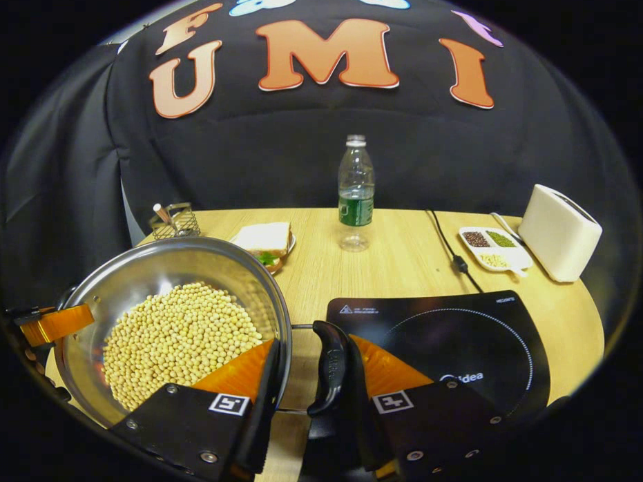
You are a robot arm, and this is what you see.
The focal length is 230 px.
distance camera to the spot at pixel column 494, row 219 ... 46.5 cm.
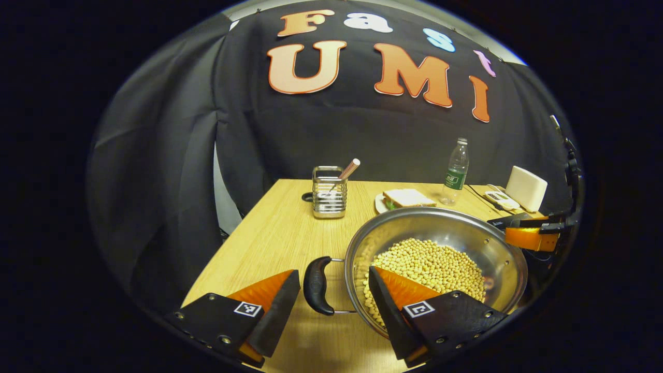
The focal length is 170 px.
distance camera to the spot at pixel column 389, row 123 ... 55.3 cm.
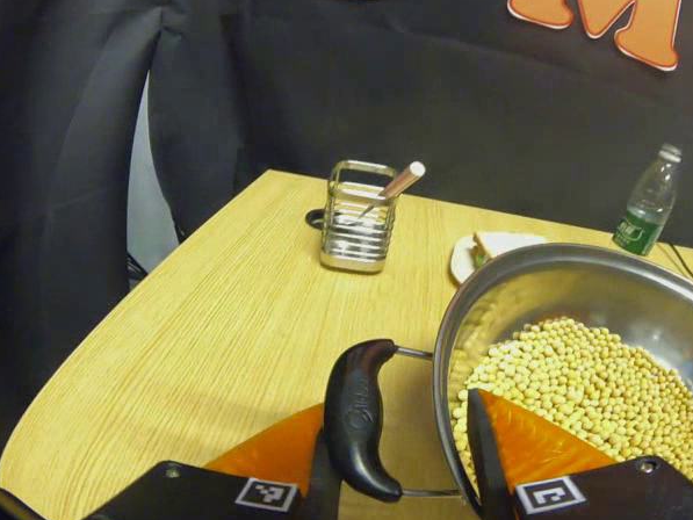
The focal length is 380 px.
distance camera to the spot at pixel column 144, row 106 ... 59.3 cm.
